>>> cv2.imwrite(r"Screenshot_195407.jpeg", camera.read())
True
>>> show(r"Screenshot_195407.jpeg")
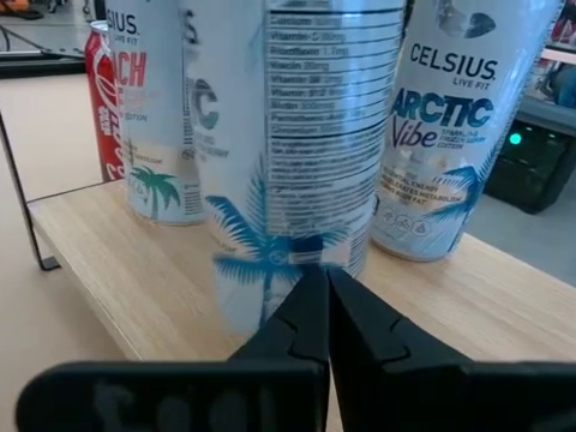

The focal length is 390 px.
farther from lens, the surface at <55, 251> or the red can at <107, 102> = red can at <107, 102>
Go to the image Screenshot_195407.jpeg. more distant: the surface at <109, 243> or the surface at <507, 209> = surface at <507, 209>
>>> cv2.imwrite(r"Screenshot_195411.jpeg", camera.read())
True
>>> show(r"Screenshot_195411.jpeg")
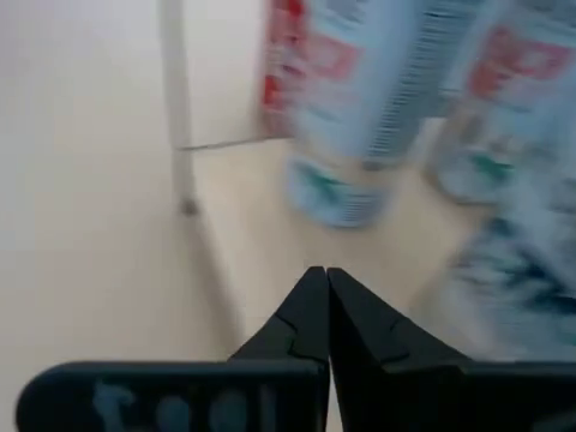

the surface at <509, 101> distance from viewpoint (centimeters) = 16.8
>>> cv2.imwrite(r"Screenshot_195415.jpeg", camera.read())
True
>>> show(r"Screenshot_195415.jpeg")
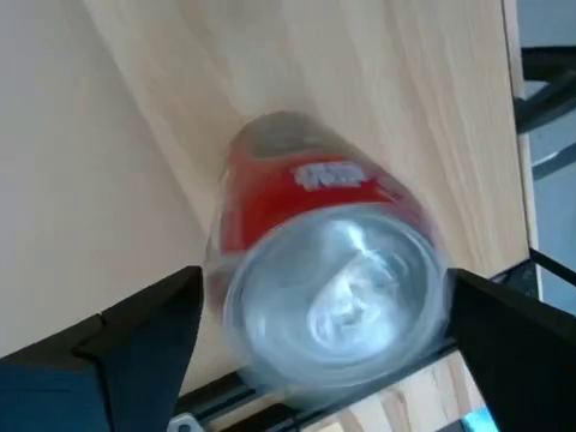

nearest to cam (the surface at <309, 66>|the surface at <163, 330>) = surface at <163, 330>
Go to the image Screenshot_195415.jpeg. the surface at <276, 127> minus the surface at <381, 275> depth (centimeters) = 9.2
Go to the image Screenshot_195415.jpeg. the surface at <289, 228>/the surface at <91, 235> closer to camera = surface at <289, 228>
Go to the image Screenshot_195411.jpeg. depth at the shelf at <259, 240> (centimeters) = 17.8
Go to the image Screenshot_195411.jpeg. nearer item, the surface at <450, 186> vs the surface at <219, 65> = surface at <450, 186>
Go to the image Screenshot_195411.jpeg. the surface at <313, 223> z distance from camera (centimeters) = 18.9
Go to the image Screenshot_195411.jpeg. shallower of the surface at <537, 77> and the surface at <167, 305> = surface at <537, 77>
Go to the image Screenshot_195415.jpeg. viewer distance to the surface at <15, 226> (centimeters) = 22.6
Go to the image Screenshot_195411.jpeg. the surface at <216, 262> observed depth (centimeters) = 17.3
